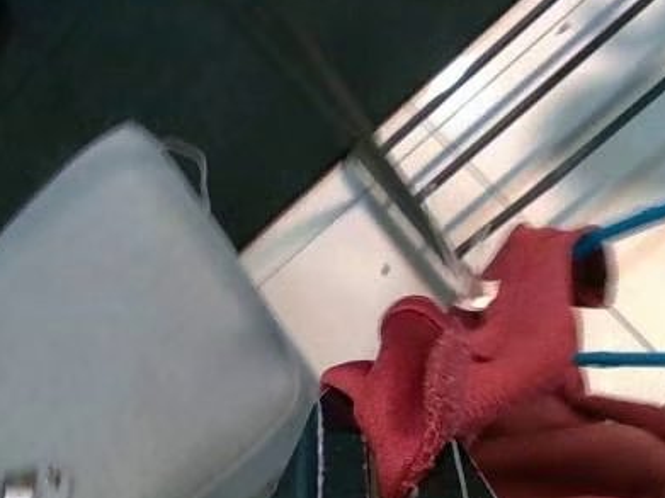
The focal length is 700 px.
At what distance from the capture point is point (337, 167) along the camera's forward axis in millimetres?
1291

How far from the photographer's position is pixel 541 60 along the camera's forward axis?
3.866ft

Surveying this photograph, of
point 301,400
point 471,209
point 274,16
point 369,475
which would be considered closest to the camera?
point 369,475

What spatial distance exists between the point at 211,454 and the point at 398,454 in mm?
721

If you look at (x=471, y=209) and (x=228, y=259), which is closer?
(x=228, y=259)

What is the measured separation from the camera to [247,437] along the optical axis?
2.479ft

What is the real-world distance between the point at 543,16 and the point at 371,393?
1.241m

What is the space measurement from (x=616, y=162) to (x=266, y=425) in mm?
661

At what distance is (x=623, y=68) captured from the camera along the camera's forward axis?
3.618ft

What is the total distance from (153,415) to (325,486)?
0.762 metres

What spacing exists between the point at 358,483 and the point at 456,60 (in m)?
1.255

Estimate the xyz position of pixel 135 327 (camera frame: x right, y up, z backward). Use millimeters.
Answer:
(-247, -98, -851)

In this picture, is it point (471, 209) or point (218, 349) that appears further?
point (471, 209)

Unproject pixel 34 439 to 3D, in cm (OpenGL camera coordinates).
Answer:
(-38.0, -24.2, -85.3)

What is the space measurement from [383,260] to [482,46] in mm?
422

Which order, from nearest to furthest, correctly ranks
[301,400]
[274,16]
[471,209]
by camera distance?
[274,16] < [301,400] < [471,209]

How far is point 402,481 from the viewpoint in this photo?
78 millimetres

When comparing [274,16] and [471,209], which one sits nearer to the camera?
[274,16]

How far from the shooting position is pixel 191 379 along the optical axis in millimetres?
786

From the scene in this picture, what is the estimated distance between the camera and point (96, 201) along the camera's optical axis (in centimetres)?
97.4

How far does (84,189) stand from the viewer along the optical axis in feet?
3.268

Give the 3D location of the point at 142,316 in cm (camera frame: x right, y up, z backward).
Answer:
(-23.9, -8.5, -85.2)

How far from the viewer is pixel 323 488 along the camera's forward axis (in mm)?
76
